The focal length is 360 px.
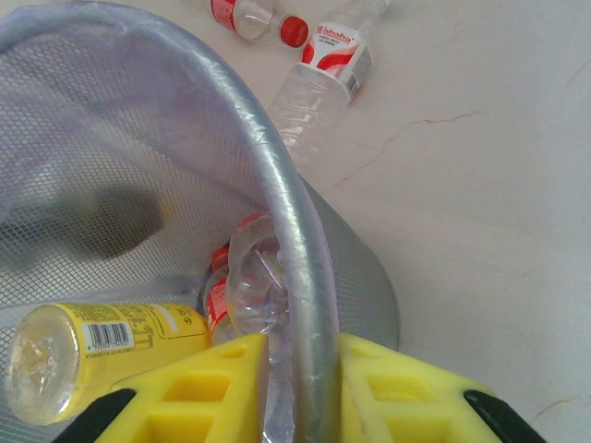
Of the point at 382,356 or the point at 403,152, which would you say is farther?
the point at 403,152

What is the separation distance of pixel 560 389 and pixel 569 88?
9.74 inches

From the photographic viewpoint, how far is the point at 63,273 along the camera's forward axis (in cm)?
25.2

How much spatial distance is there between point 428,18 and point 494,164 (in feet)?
0.568

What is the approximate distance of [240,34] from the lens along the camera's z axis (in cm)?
43.8

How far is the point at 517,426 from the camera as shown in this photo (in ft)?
0.176

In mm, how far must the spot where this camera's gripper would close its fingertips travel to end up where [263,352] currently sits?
15

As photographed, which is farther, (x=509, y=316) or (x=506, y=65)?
(x=506, y=65)

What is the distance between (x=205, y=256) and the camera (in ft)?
1.061

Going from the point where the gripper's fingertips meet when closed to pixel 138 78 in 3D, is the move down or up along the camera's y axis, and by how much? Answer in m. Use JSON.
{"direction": "up", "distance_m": 0.099}

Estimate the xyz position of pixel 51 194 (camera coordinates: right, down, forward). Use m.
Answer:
(-0.153, -0.017, 0.226)

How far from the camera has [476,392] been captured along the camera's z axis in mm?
62

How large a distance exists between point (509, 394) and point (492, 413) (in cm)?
28.6

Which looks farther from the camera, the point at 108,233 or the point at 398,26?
the point at 398,26

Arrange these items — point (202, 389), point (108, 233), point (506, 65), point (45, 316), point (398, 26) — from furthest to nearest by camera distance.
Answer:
point (398, 26) → point (506, 65) → point (108, 233) → point (45, 316) → point (202, 389)

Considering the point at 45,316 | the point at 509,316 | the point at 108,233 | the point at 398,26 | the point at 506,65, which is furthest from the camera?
the point at 398,26

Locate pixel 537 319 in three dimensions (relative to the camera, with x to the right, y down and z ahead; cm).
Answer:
(19.4, 7.8, 28.5)

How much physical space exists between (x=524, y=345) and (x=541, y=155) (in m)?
0.159

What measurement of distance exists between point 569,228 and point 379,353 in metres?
0.295

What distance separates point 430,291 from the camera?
32.1 cm

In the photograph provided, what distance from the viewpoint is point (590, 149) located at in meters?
0.295

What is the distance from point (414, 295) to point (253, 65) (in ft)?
1.095

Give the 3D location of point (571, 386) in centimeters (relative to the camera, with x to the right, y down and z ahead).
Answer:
(20.7, 12.3, 26.9)

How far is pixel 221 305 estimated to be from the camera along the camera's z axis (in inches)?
10.73

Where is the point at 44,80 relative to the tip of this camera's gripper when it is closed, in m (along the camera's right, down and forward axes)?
(-0.120, -0.101, 0.077)

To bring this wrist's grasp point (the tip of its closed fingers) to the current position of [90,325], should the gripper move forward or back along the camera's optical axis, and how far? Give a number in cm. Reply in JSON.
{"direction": "forward", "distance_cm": 11.5}

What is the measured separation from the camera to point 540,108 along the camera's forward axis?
12.42 inches
